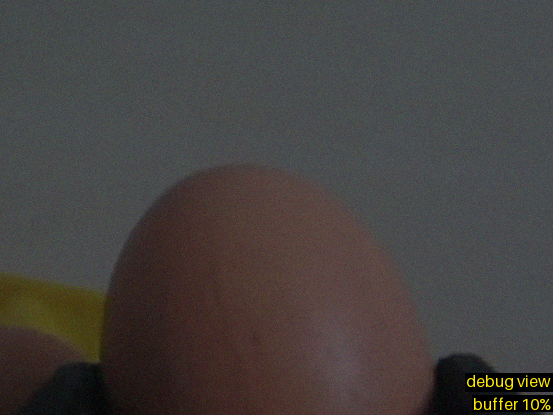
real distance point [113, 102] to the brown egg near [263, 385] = 205 millimetres
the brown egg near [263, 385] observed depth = 97 millimetres
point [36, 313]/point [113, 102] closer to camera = Point [36, 313]
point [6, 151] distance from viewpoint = 274 millimetres
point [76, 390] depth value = 106 millimetres
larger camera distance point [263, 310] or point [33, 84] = Point [33, 84]
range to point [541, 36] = 299 millimetres
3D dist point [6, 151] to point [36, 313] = 98 millimetres
